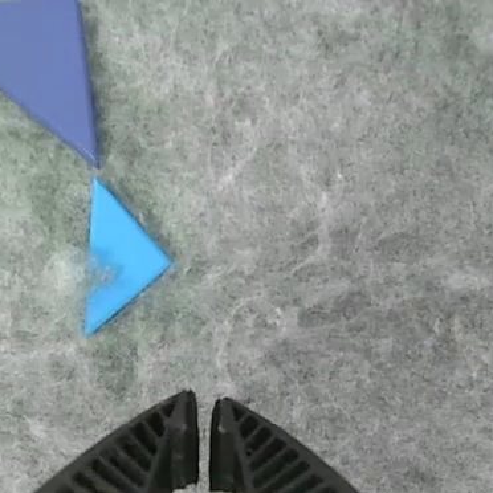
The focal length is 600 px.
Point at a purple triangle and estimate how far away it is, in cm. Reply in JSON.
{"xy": [20, 61], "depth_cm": 17.5}
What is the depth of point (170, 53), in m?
0.187
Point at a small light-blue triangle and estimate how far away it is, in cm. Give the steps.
Pixel: (119, 260)
Edges: (90, 256), (170, 261)
Size in the image = √((170 − 90)² + (261 − 256)²) = 80 px
Actual size ≈ 2.4 cm
Depth = focal length × actual size ÷ size in the image = 600 × 2.4 ÷ 80 = 18.0 cm
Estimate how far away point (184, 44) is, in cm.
18.7
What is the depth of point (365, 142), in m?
0.194
